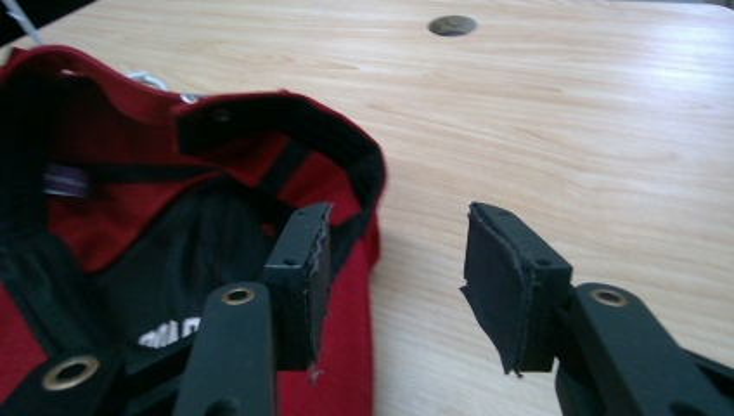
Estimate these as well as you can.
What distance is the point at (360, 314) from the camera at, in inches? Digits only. 6.0
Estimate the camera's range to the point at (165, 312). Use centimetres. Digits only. 19.8
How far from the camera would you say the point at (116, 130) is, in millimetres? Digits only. 226
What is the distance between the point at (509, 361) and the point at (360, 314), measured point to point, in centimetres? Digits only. 8.1
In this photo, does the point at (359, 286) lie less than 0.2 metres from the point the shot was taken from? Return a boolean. True
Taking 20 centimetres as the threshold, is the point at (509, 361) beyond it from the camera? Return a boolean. False
